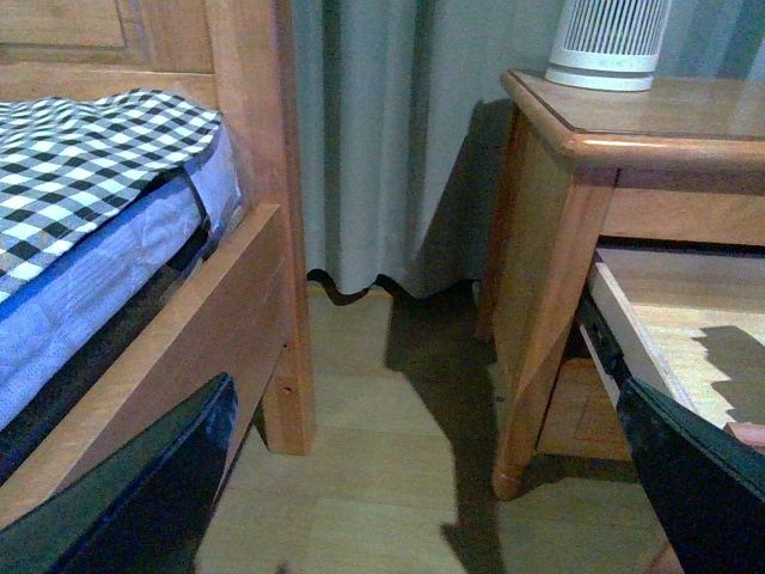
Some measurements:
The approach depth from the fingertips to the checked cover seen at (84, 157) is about 21.1 centimeters.
